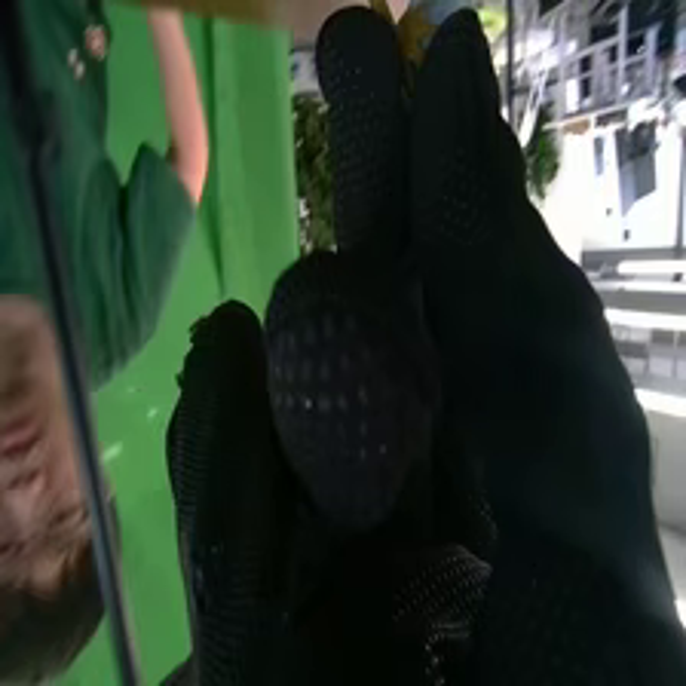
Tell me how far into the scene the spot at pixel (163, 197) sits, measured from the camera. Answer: 23.1in
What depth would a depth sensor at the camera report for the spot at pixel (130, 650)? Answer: 15.1in
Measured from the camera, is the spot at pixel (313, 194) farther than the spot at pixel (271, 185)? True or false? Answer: true
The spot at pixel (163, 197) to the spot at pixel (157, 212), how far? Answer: 0.7in
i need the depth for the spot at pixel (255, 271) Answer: 46.8in
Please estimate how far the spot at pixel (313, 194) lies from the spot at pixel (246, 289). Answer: 42.0in
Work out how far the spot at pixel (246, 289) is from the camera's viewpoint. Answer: 46.4in
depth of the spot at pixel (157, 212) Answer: 23.0in
